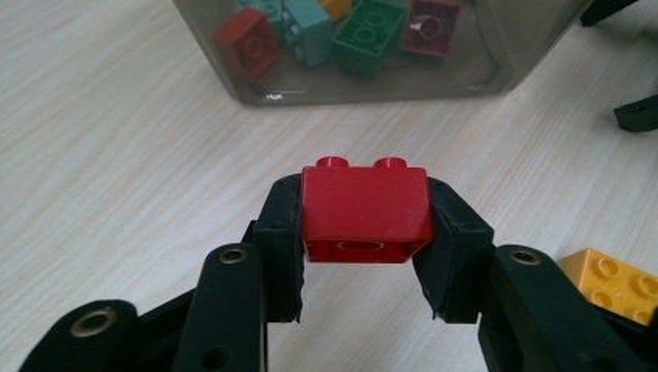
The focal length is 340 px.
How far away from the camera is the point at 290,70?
0.19m

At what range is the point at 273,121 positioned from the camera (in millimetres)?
219

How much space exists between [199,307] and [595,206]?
21.3 cm

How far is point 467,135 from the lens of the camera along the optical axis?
0.21 meters

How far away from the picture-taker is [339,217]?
88 millimetres

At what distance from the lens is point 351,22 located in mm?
158

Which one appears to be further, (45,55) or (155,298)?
(45,55)

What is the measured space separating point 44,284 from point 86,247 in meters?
0.03

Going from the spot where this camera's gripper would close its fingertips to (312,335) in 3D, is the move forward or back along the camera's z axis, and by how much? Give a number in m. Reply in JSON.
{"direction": "forward", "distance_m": 0.048}

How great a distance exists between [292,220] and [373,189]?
0.082 feet

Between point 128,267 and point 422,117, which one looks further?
point 422,117

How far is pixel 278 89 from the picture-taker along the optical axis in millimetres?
203

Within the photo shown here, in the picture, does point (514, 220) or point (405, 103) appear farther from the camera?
point (405, 103)

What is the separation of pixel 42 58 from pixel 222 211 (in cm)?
20.3

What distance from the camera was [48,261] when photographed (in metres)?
0.18

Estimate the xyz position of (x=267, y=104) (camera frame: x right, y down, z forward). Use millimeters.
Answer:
(-39, -52, 216)

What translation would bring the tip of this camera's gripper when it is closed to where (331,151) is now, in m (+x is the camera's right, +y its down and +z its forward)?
(-0.008, -0.029, 0.094)

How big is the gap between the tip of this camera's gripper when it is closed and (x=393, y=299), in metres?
0.08

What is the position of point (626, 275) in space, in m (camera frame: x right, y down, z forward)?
(0.132, 0.040, 0.149)

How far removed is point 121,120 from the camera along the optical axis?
224mm

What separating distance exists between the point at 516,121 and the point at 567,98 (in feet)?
0.14

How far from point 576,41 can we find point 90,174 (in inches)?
13.47

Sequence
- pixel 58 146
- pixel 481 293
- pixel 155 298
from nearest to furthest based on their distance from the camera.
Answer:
pixel 481 293
pixel 155 298
pixel 58 146

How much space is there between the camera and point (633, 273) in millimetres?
149

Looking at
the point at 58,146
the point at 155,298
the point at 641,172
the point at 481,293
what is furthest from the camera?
the point at 58,146

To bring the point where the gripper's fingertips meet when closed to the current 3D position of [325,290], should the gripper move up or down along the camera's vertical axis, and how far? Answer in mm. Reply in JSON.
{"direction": "down", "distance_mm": 46}

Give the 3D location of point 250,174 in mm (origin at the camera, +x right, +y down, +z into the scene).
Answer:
(-47, -7, 202)
